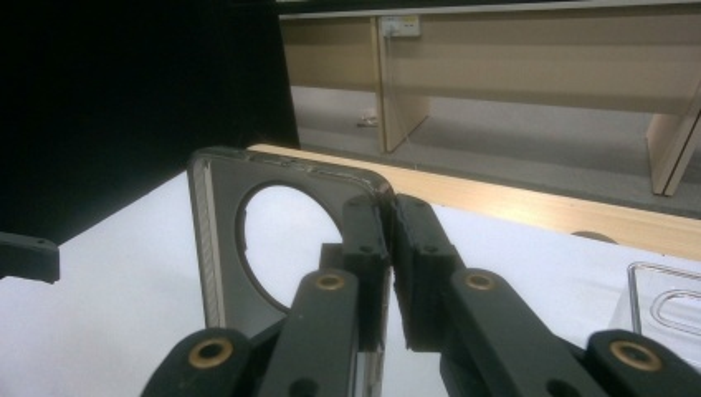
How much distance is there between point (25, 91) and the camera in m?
0.862

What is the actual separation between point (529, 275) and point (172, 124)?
130.3 centimetres

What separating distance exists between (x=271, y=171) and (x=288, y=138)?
1444 millimetres

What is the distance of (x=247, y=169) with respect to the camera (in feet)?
0.483

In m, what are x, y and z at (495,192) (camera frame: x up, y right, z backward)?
(0.008, 0.182, -0.451)

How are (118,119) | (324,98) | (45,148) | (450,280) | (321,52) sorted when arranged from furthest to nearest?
(324,98)
(321,52)
(118,119)
(45,148)
(450,280)

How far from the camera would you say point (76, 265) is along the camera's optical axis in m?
0.399

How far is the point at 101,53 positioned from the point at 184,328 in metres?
1.046

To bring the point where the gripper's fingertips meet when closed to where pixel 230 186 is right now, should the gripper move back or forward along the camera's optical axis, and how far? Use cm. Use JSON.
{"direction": "forward", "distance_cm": 4.7}

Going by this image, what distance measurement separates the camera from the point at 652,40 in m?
1.184

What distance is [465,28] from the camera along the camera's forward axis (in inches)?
56.41

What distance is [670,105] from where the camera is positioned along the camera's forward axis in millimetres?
1264

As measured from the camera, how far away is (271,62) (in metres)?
1.361

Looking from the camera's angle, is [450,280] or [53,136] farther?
[53,136]

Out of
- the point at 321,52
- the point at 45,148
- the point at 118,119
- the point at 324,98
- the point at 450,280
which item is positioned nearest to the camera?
the point at 450,280

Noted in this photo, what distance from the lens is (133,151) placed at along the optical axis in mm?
1142

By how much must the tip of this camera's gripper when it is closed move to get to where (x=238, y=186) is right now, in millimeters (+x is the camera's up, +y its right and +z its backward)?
(12, -57, -44)

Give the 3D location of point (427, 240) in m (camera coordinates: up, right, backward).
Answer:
(-0.009, 0.017, -0.081)

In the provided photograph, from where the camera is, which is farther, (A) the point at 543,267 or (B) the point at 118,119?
(B) the point at 118,119

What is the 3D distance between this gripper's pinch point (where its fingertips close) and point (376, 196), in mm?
8

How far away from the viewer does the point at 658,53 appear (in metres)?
1.195

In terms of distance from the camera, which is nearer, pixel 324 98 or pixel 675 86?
pixel 675 86

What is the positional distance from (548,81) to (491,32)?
29.5 cm

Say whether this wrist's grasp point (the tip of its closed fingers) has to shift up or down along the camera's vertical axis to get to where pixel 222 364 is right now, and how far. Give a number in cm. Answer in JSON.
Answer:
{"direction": "down", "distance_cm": 1.7}

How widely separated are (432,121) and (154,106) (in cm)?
157.0

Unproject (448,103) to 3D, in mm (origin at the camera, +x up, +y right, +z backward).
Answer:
(652, 671, -2451)

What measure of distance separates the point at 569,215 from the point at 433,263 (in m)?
0.389
